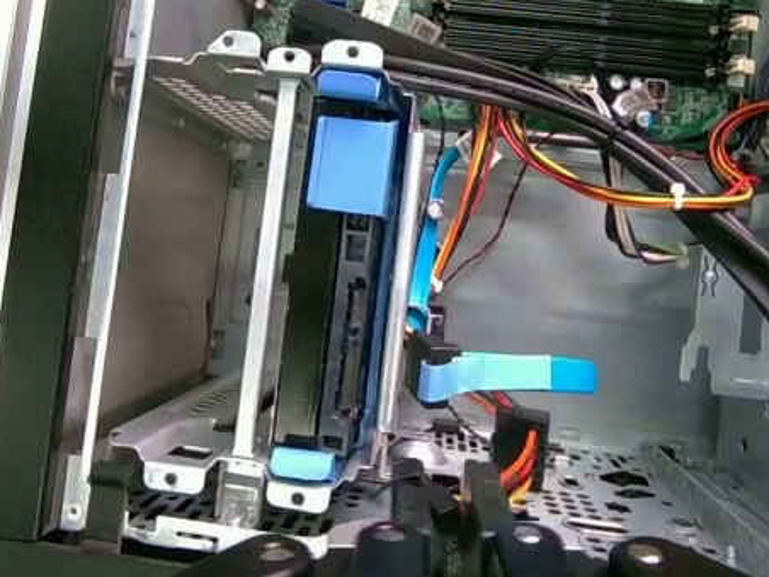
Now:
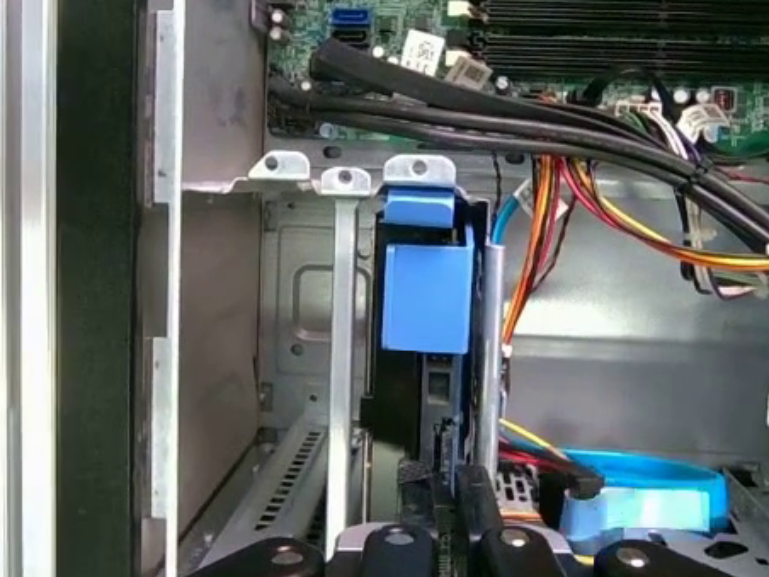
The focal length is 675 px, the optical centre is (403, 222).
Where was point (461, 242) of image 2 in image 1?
[385, 121]
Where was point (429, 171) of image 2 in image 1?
[361, 55]
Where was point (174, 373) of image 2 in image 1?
[121, 208]
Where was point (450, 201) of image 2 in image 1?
[377, 81]
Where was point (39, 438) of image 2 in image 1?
out of view
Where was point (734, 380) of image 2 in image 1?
[661, 359]
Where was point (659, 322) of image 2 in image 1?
[591, 297]
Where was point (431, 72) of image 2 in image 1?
[386, 22]
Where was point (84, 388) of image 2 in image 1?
[40, 208]
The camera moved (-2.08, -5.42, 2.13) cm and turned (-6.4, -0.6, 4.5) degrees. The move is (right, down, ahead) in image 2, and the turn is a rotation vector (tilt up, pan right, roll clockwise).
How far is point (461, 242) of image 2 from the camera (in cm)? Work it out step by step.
Match in image 1: (385, 121)
Lens distortion: small
Corrected for the turn = (385, 121) rotated by (6.4, 0.6, -4.5) degrees = (381, 44)
Parallax in y = 44 - 242 = -198 px
Pixels from centre = 44 - 222 = -178 px
Depth = (focal length * move down - pixels from centre * move ahead) / parallax = (675 * (-5.42) - (-178) * 2.13) / (-198) = (-3658.5 - (-379.14)) / (-198) = -3279.36 / (-198) = 16.6 cm
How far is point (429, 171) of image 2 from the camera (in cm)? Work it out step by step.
Match in image 1: (361, 55)
Lens distortion: small
Corrected for the turn = (361, 55) rotated by (6.4, 0.6, -4.5) degrees = (350, -24)
Parallax in y = -24 - 171 = -195 px
Pixels from centre = -24 - 222 = -246 px
Depth = (focal length * move down - pixels from centre * move ahead) / parallax = (675 * (-5.42) - (-246) * 2.13) / (-195) = (-3658.5 - (-523.98)) / (-195) = -3134.52 / (-195) = 16.1 cm
